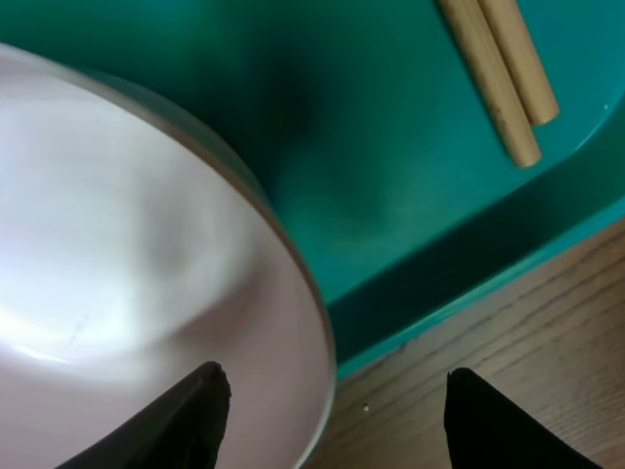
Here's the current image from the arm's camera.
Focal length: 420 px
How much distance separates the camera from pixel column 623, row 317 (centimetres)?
Its depth is about 14.4 centimetres.

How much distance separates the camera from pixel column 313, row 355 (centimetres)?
Its depth is about 8.9 centimetres.

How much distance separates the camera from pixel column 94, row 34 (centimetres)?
Its depth is about 9.7 centimetres.

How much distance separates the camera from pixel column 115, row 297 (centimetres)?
Its depth is about 12.0 centimetres.

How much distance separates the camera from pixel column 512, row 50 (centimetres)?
Its depth is about 9.4 centimetres.

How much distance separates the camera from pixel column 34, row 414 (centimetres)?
Its depth is about 12.0 centimetres.

